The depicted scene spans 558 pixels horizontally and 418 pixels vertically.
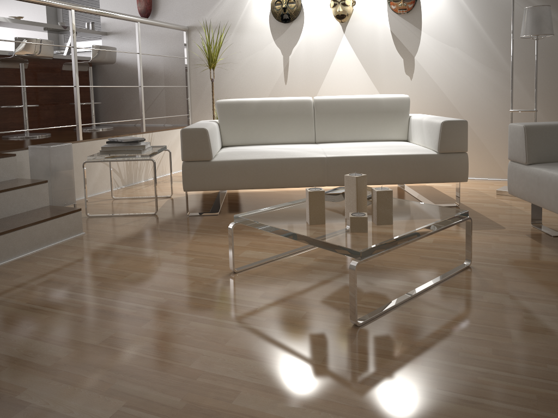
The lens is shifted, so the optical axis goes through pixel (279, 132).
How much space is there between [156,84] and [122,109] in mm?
568

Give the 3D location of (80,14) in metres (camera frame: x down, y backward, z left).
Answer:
(-1.42, -5.76, 2.40)

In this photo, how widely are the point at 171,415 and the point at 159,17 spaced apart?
4.54 metres

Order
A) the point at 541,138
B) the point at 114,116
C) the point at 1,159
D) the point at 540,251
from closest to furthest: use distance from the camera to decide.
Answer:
the point at 540,251
the point at 541,138
the point at 1,159
the point at 114,116

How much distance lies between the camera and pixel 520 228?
102 inches

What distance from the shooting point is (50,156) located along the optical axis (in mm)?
3049

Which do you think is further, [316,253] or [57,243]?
[57,243]

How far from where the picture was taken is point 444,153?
2.95 metres

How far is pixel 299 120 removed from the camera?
11.6 ft

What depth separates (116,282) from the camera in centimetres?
200

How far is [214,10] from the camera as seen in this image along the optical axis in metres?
4.87

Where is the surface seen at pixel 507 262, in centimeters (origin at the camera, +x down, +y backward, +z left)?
(57, -211, -101)

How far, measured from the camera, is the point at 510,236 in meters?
2.47

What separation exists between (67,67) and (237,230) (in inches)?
123

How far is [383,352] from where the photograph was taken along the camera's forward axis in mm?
1412

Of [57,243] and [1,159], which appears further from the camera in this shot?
[1,159]

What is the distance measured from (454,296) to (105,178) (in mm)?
2996

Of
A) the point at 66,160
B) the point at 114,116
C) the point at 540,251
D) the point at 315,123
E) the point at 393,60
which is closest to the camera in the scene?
the point at 540,251

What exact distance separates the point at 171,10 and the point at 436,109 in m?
2.90

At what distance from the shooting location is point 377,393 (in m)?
1.22

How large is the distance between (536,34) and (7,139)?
415 centimetres

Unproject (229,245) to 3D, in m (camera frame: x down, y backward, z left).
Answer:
(0.49, -2.06, 0.21)

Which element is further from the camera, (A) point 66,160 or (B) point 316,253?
(A) point 66,160
